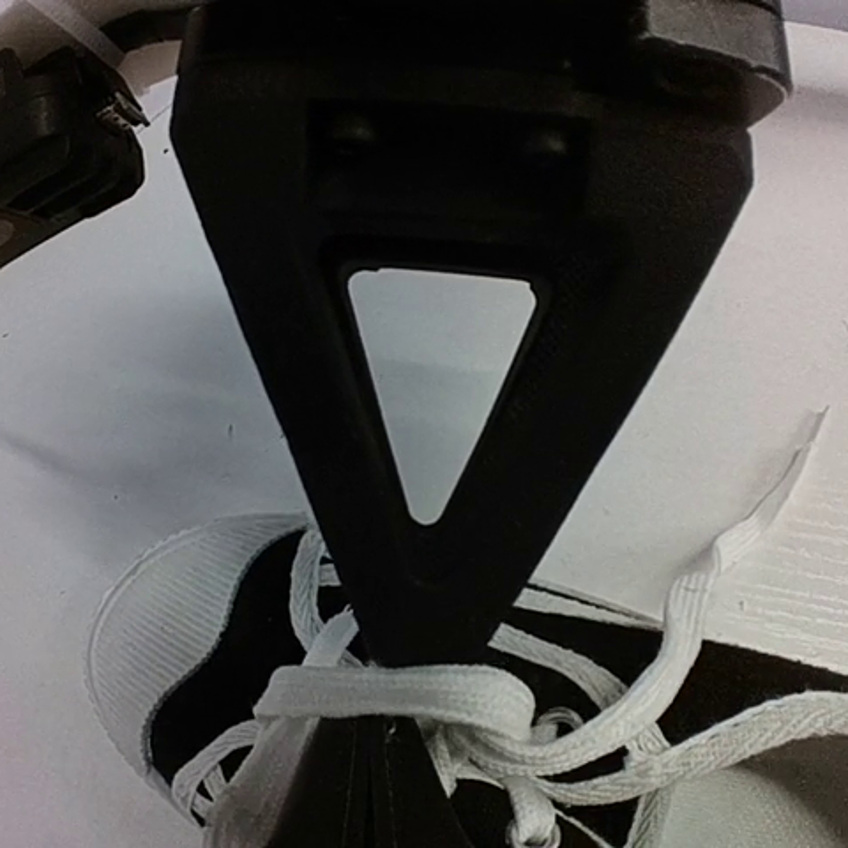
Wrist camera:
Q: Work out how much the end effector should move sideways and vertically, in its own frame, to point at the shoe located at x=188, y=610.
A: left: 5.0 centimeters / down: 2.4 centimeters
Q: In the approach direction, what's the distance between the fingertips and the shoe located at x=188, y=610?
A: 4.9 centimeters
